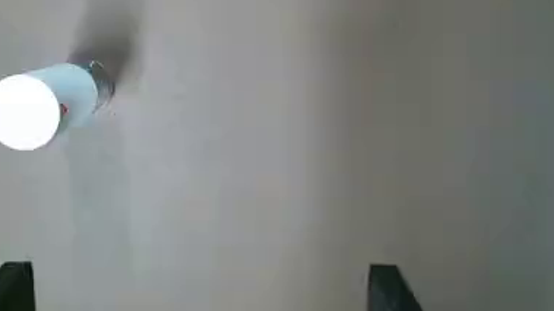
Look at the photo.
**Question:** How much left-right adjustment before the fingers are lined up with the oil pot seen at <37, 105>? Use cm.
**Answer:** Approximately 15.1cm to the left.

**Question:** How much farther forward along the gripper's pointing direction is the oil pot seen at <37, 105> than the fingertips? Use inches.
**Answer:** I'd say 11.3in.

